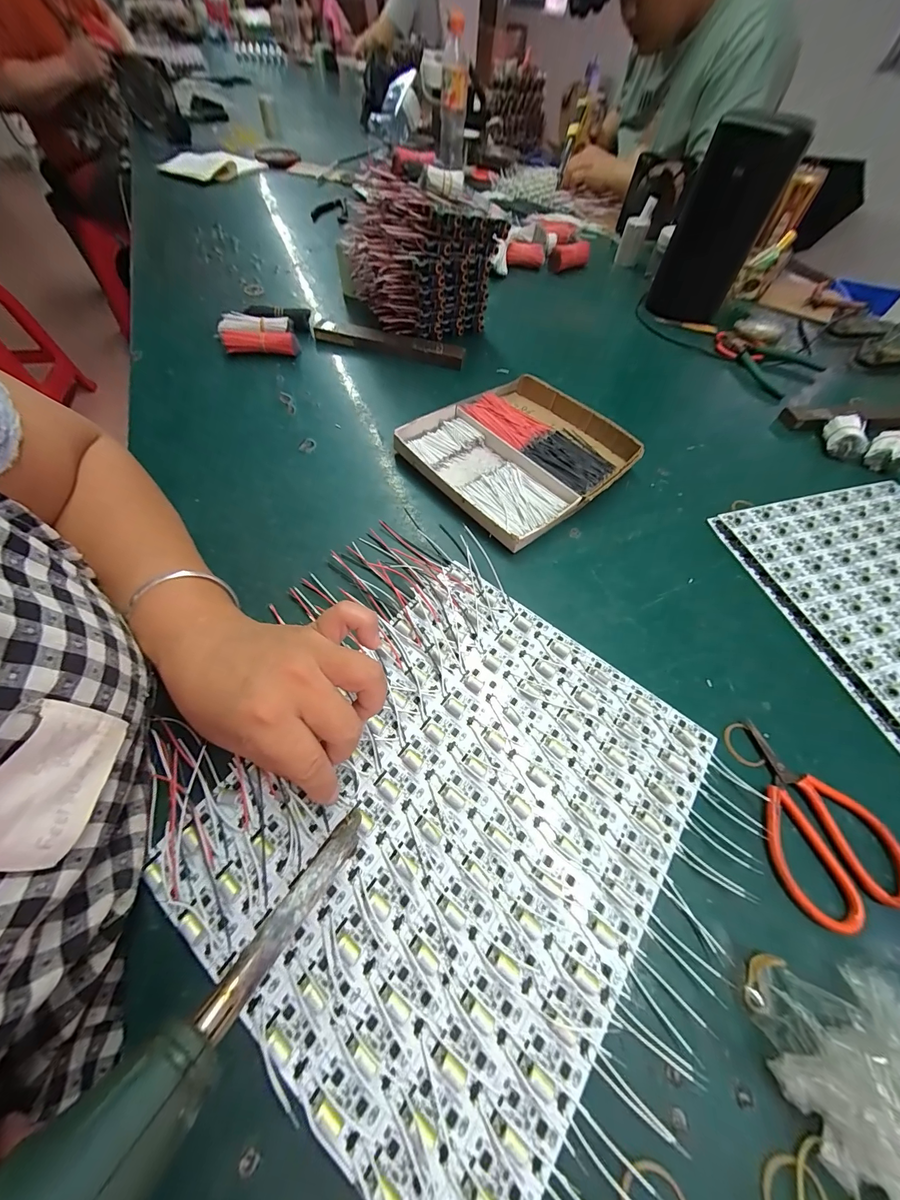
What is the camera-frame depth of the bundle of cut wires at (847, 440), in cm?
44.5
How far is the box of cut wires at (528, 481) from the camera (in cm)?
41.5
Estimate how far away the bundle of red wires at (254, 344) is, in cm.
50.3
